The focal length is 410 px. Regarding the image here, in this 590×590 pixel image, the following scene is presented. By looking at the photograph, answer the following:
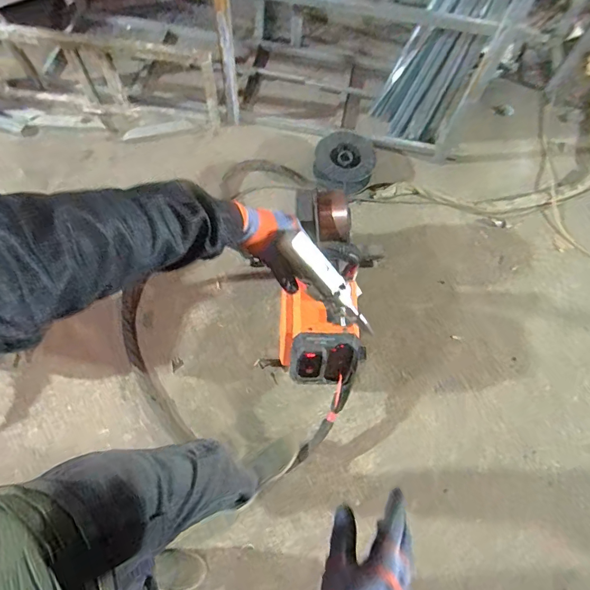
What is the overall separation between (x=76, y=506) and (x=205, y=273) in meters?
1.056

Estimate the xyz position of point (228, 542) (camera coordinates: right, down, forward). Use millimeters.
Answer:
(-196, 727, 1195)

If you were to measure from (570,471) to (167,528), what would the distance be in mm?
1278

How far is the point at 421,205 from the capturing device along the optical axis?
168.1 cm

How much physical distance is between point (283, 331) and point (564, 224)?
4.215 ft

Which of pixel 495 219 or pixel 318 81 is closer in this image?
pixel 495 219

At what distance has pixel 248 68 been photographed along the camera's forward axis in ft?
6.219

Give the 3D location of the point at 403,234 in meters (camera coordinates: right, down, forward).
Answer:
(0.427, -0.236, 1.602)

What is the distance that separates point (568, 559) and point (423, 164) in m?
1.450

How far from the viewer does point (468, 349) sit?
1.444 m

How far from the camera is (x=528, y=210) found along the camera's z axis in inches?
66.01

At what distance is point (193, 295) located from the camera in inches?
58.08

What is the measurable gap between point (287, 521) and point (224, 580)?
0.229 m

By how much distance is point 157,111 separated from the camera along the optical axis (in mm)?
1695

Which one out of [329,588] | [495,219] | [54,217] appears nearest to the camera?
[54,217]

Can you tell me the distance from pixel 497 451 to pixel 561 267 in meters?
0.790

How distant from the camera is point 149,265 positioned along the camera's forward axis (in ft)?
1.458

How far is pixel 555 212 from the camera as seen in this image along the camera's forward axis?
1678 mm

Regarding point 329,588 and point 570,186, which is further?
point 570,186

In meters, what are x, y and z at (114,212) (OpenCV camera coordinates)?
(-0.175, -0.080, 0.395)

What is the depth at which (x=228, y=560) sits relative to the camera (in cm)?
116.3

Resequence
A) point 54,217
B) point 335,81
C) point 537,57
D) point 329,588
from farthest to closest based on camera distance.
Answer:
point 537,57 → point 335,81 → point 329,588 → point 54,217

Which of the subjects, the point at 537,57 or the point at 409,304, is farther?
the point at 537,57
